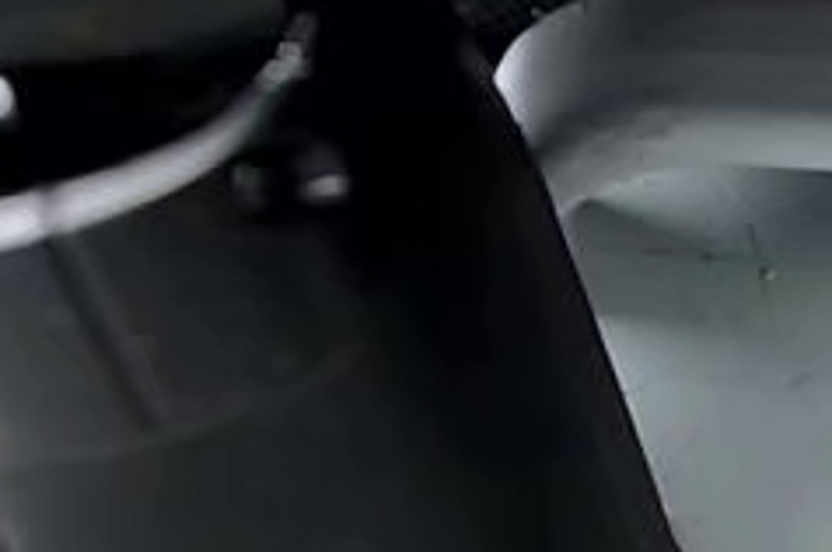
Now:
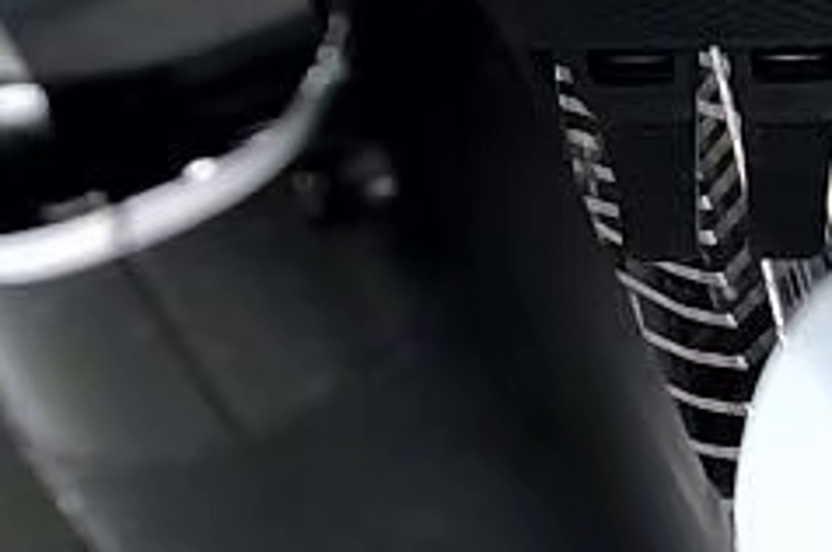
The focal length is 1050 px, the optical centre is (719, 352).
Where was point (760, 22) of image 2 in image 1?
on the gripper
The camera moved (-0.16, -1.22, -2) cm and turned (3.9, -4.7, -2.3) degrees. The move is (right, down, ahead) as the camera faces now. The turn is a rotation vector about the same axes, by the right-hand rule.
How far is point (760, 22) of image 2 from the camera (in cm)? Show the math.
Same point in image 1: it moves with the camera, so can't triangulate
Estimated depth ≈ 8.1 cm
